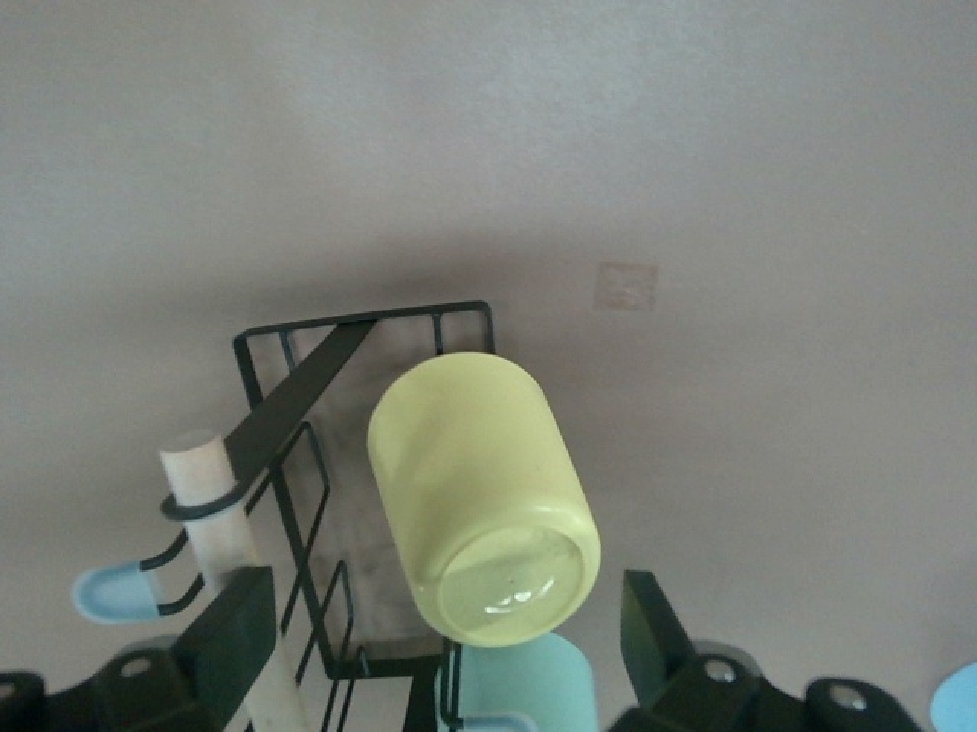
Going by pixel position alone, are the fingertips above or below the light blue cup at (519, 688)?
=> above
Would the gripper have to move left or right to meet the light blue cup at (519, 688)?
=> right
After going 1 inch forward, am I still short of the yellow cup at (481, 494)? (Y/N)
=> N
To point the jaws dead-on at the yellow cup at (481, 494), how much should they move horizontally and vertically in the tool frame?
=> right 0.3 inches and up 0.8 inches
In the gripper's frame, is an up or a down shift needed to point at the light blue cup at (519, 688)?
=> down
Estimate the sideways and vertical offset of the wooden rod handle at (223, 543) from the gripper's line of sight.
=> left 2.1 inches and up 0.8 inches
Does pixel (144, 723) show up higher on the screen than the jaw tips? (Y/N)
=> N
